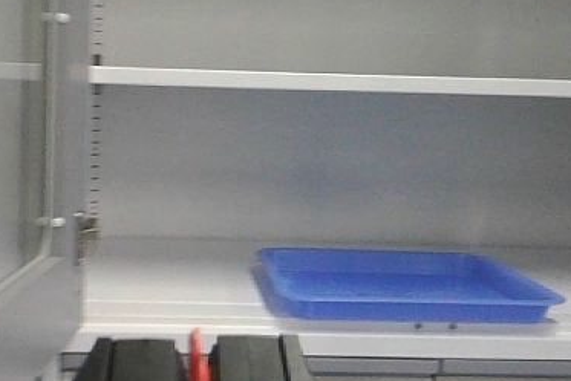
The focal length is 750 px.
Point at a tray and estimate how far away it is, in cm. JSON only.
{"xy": [313, 282], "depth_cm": 100.1}
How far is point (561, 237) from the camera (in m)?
1.286
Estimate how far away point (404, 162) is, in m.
1.258
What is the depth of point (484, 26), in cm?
123.4
